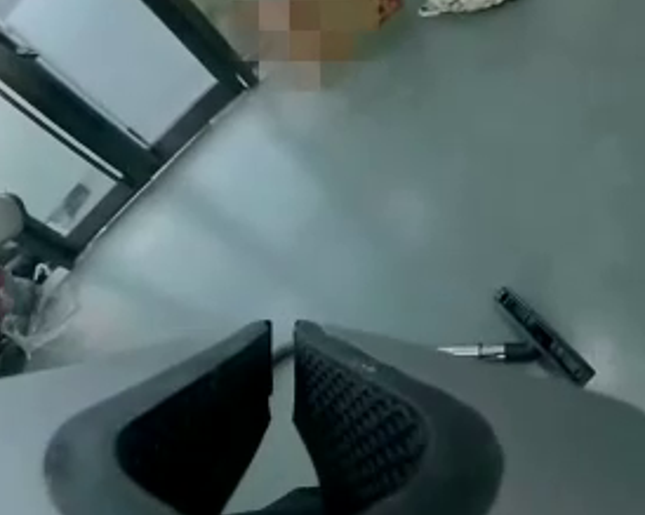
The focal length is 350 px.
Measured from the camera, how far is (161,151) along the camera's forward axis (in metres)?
1.84

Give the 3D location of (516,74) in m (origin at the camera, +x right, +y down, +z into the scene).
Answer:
(0.659, -0.560, 1.000)

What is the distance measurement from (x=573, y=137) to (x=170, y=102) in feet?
5.98

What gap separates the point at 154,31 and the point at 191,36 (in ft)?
0.65

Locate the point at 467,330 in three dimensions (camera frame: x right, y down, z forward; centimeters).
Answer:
(33.0, 17.7, 83.3)

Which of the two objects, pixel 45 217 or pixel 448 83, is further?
pixel 45 217

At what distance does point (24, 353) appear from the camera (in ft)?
5.93

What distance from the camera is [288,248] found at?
1207 mm

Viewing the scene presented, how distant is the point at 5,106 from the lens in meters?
1.26

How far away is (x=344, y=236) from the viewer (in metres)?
1.11

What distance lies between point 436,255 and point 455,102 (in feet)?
1.78

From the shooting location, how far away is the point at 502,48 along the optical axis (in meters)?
1.06

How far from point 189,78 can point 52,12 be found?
2.561 feet

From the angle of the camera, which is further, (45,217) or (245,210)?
(45,217)

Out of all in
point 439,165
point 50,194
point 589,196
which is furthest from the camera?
point 50,194

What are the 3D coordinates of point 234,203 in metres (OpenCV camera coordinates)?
(-0.367, -0.216, 1.452)

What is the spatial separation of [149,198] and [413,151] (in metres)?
1.47

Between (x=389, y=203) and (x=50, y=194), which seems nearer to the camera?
(x=389, y=203)

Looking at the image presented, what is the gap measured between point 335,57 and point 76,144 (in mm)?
1429

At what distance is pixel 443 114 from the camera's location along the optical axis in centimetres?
109.8

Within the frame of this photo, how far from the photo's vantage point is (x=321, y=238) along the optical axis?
115.3cm

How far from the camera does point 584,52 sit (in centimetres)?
88.5

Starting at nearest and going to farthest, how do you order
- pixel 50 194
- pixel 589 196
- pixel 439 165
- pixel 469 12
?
pixel 589 196 < pixel 439 165 < pixel 469 12 < pixel 50 194
